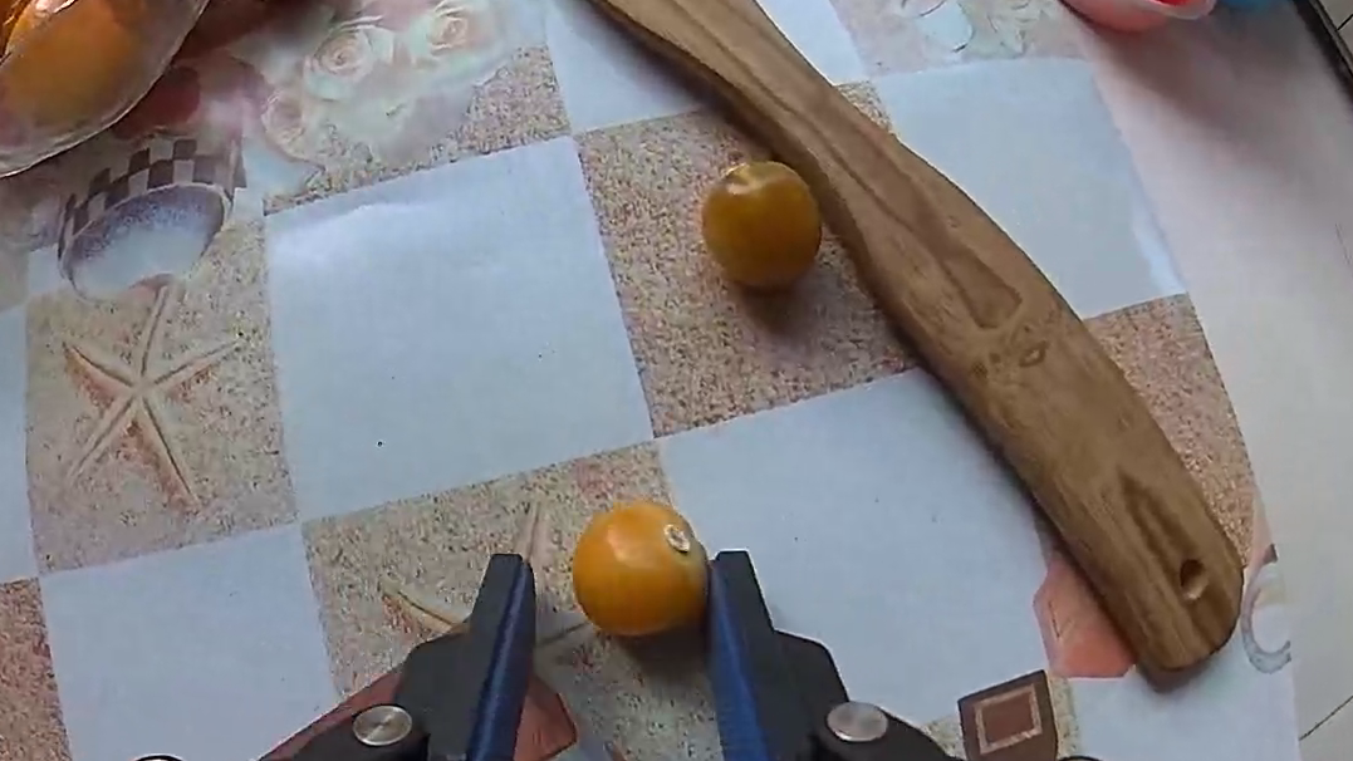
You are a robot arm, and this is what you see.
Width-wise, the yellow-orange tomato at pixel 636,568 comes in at 0.02 meters.
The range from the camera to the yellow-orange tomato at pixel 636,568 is 0.11 meters.
